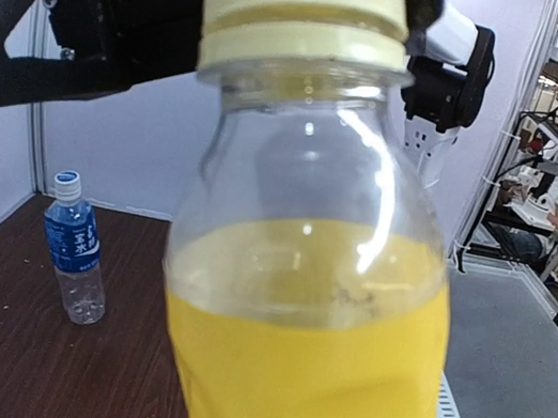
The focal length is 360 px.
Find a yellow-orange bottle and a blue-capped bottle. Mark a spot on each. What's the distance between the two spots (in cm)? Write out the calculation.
Yellow-orange bottle: pixel (305, 265), depth ≈ 5.4 cm
Blue-capped bottle: pixel (70, 217), depth ≈ 34.1 cm
Gap in the image plane ≈ 26.5 cm
Depth gap = 34.1 - 5.4 = 28.7 cm
Straight-line distance = √(gap in the image plane² + depth gap²) = √(26.5² + 28.7²) = 39.1 cm
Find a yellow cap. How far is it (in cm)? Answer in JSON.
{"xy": [334, 8], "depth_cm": 5.0}
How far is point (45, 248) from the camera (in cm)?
51.9
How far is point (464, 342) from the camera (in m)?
0.570
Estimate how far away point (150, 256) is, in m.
0.586
